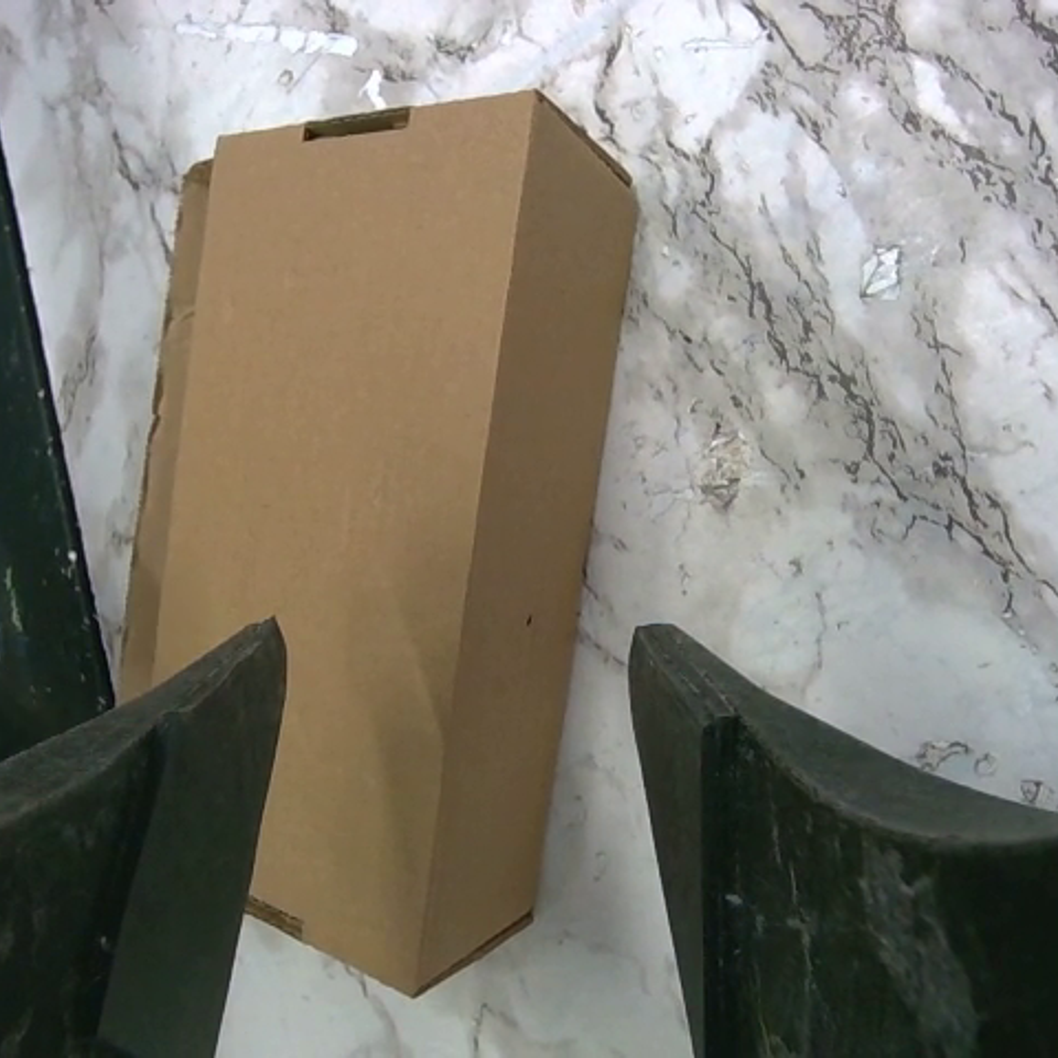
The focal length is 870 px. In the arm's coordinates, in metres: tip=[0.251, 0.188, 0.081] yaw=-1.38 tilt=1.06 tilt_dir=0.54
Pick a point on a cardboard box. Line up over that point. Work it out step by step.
Cardboard box: pixel (391, 331)
Spot straight below the gripper: (612, 629)
Offset right in the picture ≈ -0.027 m
Offset up in the picture ≈ 0.063 m
Picture right, in the arm's axes = (cos(yaw), sin(yaw)) = (cos(-1.38), sin(-1.38)) = (0.190, -0.982)
Picture up, in the arm's axes = (-sin(yaw), cos(yaw)) = (0.982, 0.190)
Move = offset right × picture right + offset up × picture up = -0.027 × (0.190, -0.982) + 0.063 × (0.982, 0.190) = (0.057, 0.038) m
New position = tip + move = (0.251, 0.188) + (0.057, 0.038) = (0.308, 0.226) m
Length of the move = √(0.057² + 0.038²) = 0.069 m
Already lined up (within 0.02 m)? 0.069 ≥ 0.02, so no
